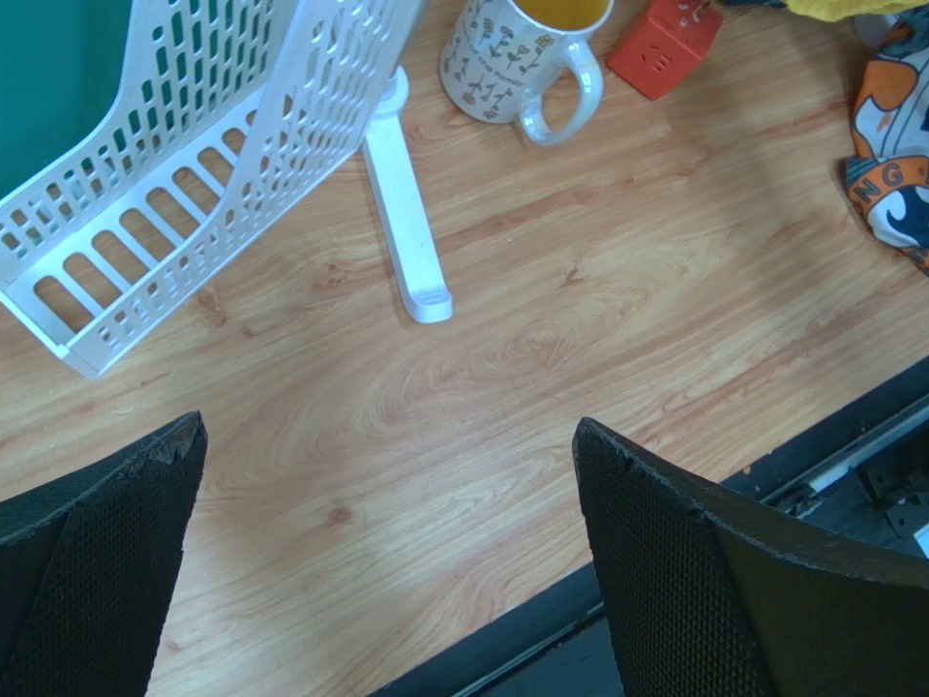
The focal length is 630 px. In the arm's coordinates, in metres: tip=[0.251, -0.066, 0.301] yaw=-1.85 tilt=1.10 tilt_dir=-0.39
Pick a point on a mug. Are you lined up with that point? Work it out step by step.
Mug: at (509, 51)
Going straight down, the gripper lands at: (292, 471)
Error right in the image ~ 0.128 m
Error up in the image ~ 0.283 m
Image right, in the arm's axes = (cos(yaw), sin(yaw)) = (cos(-1.85), sin(-1.85)) = (-0.276, -0.961)
Image up, in the arm's axes = (-sin(yaw), cos(yaw)) = (0.961, -0.276)
Move = error right * image right + error up * image up = 0.128 * (-0.276, -0.961) + 0.283 * (0.961, -0.276) = (0.237, -0.201) m
Goal = tip + move = (0.251, -0.066) + (0.237, -0.201) = (0.488, -0.267) m
Length of the move = sqrt(0.237**2 + (-0.201)**2) = 0.311 m
Lined up (within 0.02 m)? 0.311 >= 0.02, so no
